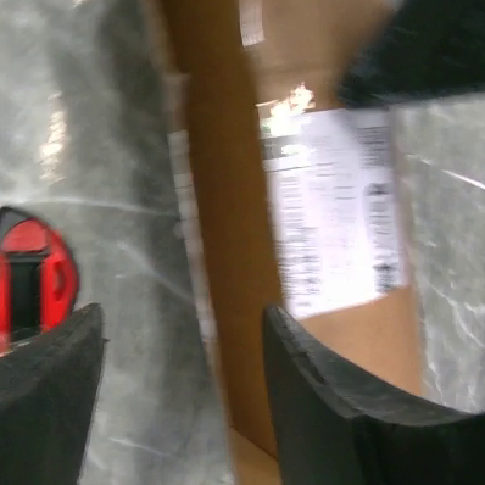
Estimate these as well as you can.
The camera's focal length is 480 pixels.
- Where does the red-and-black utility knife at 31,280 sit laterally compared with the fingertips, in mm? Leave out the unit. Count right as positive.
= -61
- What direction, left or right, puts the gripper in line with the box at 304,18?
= right
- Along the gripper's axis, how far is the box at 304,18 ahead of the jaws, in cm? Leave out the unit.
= 9.3
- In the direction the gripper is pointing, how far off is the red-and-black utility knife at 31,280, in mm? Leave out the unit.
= 33
